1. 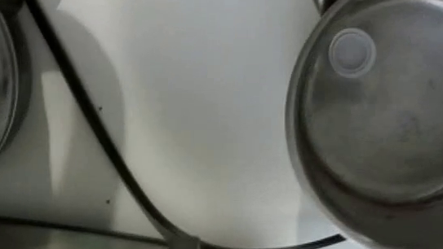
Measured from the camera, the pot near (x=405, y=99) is 38.0 cm away.
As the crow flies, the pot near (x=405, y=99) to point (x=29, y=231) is 25.1 cm.
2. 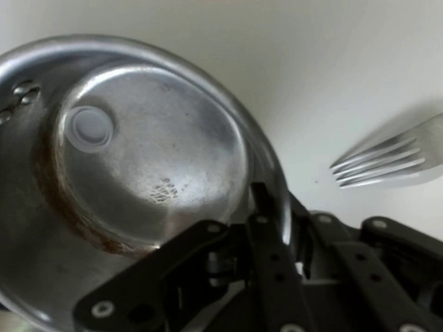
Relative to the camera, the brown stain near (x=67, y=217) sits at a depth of 22.2 cm.
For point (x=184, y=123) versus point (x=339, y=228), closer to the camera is point (x=339, y=228).
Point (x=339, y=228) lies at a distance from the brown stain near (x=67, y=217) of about 17.6 cm.
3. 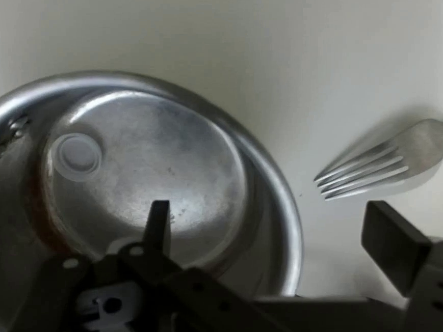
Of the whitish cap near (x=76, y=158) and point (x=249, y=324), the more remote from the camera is the whitish cap near (x=76, y=158).
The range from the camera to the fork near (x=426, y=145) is 22.5 cm.
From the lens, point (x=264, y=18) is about 20.6 cm away.
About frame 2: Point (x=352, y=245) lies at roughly 10.4 cm from the camera.
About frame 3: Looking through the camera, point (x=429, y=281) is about 9.6 cm away.
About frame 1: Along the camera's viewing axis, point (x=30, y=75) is 39.5 cm out.
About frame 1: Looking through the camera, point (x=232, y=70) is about 38.7 cm away.
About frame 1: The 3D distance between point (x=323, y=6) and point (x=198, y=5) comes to 10.2 cm.
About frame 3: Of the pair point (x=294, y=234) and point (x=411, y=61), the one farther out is point (x=411, y=61).
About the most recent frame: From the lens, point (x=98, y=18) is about 20.3 cm away.
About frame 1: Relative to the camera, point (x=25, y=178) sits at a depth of 40.9 cm.
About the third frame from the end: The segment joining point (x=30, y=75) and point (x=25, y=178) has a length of 7.0 cm.
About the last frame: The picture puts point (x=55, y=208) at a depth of 23.0 cm.
